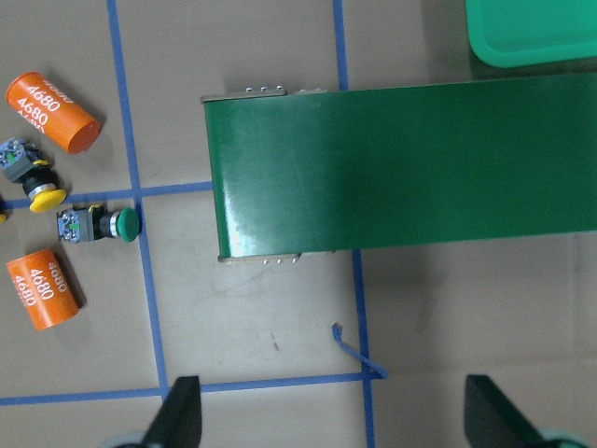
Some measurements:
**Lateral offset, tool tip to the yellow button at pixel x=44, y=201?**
11.1 inches to the left

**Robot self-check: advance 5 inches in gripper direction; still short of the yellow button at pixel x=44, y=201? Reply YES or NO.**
YES

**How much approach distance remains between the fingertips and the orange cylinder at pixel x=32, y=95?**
Approximately 11.2 inches

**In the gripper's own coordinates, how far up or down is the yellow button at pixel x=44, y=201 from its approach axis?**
2.1 inches up

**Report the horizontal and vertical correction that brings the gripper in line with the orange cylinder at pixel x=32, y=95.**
11.0 inches to the left, 6.2 inches up

